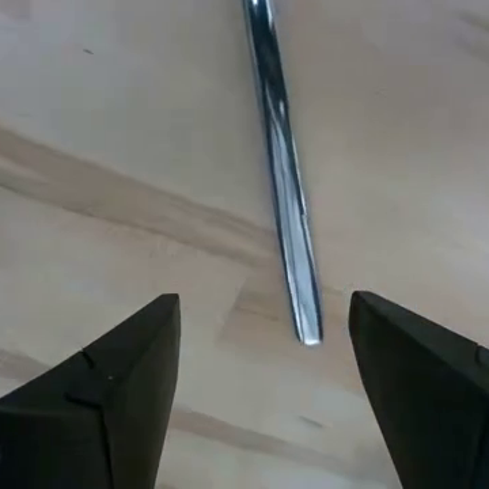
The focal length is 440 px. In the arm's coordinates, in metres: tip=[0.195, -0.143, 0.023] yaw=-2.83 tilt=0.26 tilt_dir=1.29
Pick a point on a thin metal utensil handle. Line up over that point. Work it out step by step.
Thin metal utensil handle: at (284, 190)
Spot straight below the gripper: (282, 244)
Error right in the picture ≈ 0.000 m
Error up in the picture ≈ 0.018 m
Picture right, in the arm's axes = (cos(yaw), sin(yaw)) = (cos(-2.83), sin(-2.83)) = (-0.952, -0.307)
Picture up, in the arm's axes = (-sin(yaw), cos(yaw)) = (0.307, -0.952)
Move = error right × picture right + error up × picture up = 0.000 × (-0.952, -0.307) + 0.018 × (0.307, -0.952) = (0.006, -0.017) m
Target = tip + move = (0.195, -0.143) + (0.006, -0.017) = (0.201, -0.160) m
Distance to move = √(0.006² + (-0.017)²) = 0.018 m
Lined up to begin with (within 0.02 m)? 0.018 < 0.02, so yes
